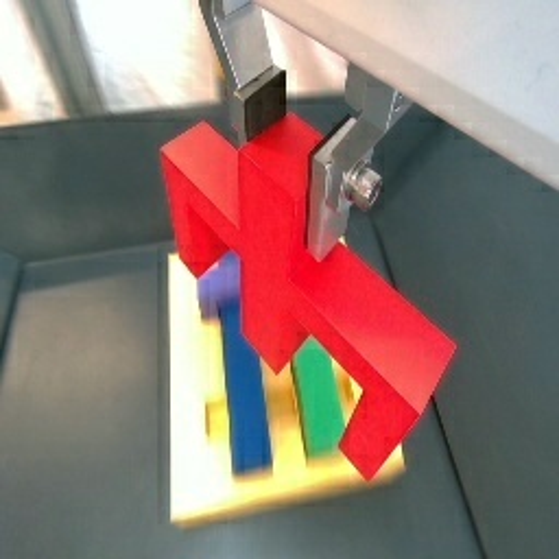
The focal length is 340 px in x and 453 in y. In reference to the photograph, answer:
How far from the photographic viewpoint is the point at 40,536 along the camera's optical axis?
34.7cm

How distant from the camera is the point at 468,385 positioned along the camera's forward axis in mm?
387

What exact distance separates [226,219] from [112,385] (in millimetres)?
332

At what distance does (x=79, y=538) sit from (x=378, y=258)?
454 millimetres

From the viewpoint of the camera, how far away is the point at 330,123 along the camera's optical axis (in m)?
0.46

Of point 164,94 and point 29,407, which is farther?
point 164,94

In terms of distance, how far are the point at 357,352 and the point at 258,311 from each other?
0.06 m

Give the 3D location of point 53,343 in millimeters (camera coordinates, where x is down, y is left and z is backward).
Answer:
(63, 285, -438)

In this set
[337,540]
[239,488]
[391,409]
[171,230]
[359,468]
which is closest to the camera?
[391,409]

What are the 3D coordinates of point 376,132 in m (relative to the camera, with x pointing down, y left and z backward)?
(-0.035, -0.033, -0.108)

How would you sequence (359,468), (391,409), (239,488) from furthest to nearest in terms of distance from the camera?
(239,488), (359,468), (391,409)

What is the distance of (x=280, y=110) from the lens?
5.46 inches

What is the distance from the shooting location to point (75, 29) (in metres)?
0.41

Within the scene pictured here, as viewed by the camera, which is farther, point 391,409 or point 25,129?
point 25,129

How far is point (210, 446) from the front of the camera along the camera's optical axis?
1.112 ft

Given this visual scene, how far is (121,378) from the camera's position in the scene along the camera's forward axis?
1.381 feet

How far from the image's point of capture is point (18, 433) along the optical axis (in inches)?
15.31

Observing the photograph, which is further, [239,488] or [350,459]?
[239,488]

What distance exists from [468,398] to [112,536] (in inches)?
15.82

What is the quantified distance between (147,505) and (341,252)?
32.9 cm

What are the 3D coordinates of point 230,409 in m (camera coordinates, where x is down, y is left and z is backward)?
(0.094, 0.041, -0.327)

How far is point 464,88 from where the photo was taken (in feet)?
0.21

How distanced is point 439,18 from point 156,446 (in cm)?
40.7
